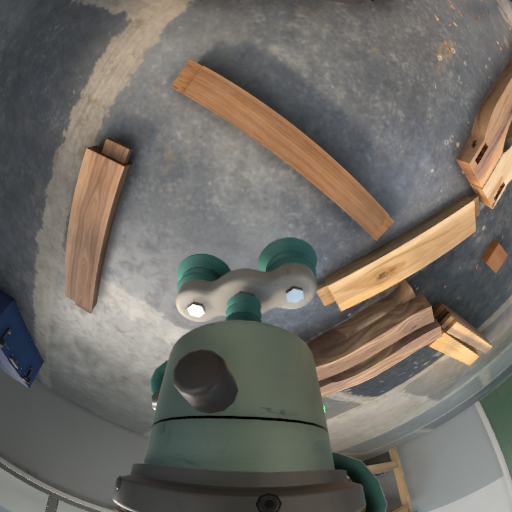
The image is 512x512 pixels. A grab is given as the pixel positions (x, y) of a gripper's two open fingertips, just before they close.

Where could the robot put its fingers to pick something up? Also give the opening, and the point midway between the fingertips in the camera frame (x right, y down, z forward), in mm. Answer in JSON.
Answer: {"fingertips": [[485, 267], [501, 242]], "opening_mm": 85, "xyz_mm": [650, -2, 426]}

